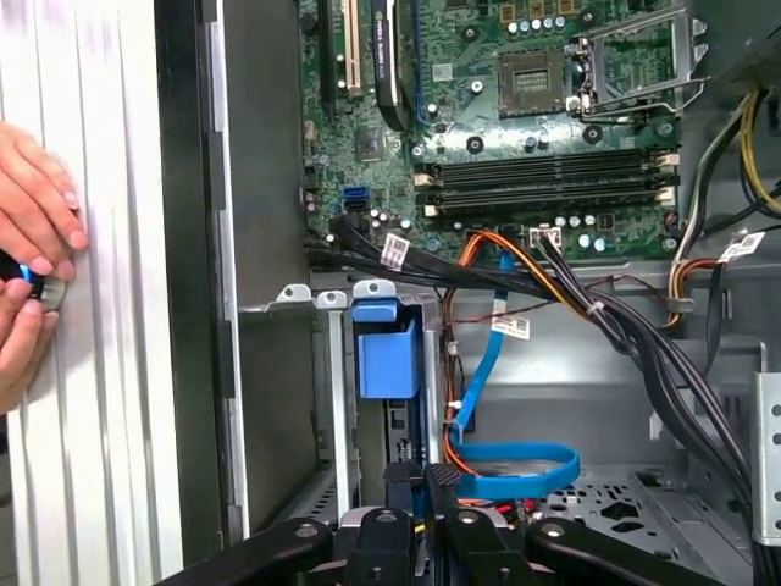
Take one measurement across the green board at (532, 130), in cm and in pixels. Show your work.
Actual size ~ 24.6 cm
Endpoints: (304, 130), (677, 130)
Apparent size = 677 - 304 = 373 px
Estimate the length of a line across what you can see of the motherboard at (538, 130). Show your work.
Actual size ~ 24.8 cm
Endpoints: (303, 130), (677, 130)
Apparent size = 677 - 303 = 374 px
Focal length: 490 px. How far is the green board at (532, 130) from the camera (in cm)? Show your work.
Depth = focal length * actual size / apparent size = 490 * 24.6 / 373 = 32.3 cm
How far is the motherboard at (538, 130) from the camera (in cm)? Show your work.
Depth = focal length * actual size / apparent size = 490 * 24.8 / 374 = 32.5 cm
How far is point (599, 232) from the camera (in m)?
0.311
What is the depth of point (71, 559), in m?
0.413
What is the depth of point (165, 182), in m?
0.194
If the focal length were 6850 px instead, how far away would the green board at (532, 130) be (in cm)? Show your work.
Depth = focal length * actual size / apparent size = 6850 * 24.6 / 373 = 451.8 cm
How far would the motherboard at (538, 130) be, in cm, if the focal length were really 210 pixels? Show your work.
Depth = focal length * actual size / apparent size = 210 * 24.8 / 374 = 13.9 cm
